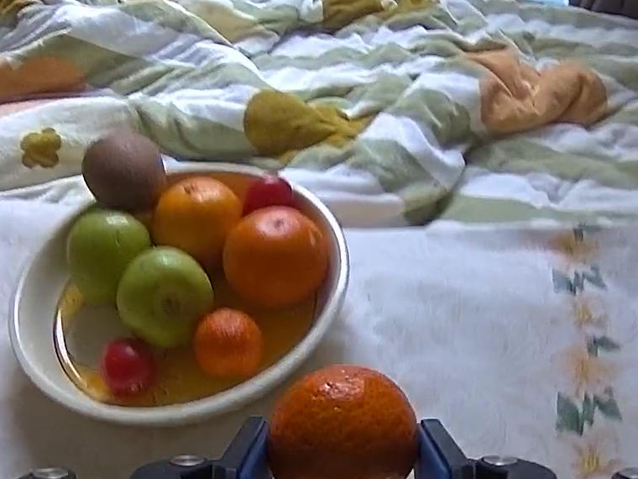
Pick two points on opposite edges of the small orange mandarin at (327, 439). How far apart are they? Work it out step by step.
True span ≈ 3.1 cm
Edge pixels: (268, 439), (416, 439)
Span in pixels = 416 - 268 = 148 px
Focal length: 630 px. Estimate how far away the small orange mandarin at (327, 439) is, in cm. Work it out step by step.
Depth = focal length * true span / span in pixels = 630 * 3.1 / 148 = 13.2 cm
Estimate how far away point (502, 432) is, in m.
0.30
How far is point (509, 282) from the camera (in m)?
0.37
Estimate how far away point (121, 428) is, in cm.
31.1
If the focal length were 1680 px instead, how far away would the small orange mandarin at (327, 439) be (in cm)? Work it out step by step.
Depth = focal length * true span / span in pixels = 1680 * 3.1 / 148 = 35.2 cm
